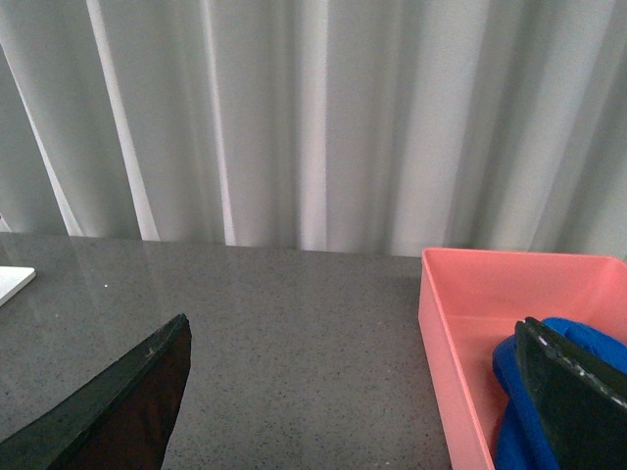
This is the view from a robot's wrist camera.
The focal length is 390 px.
range to the spot at (369, 249): 27.8 inches.
additional distance the spot at (324, 399) beyond the spot at (132, 358): 13.2 inches.
sensor-to-spot at (609, 277) distance: 18.7 inches.
